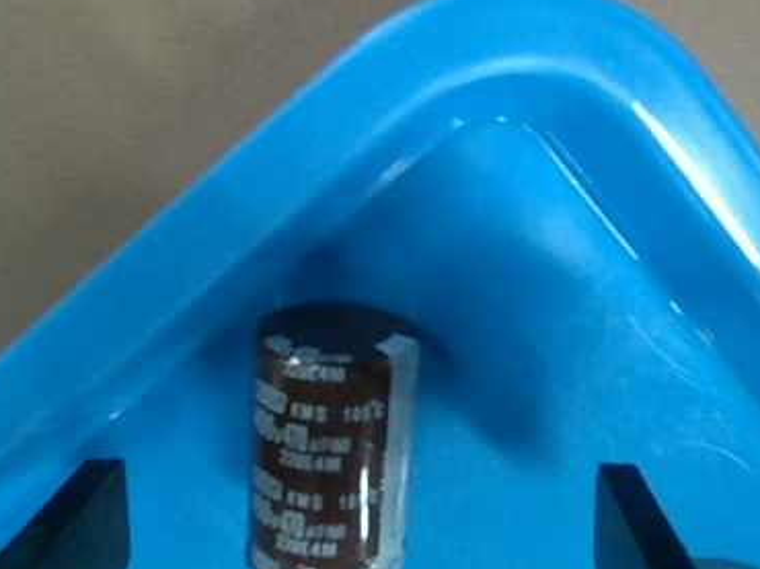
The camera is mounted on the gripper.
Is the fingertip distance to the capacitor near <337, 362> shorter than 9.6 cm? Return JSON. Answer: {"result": true}
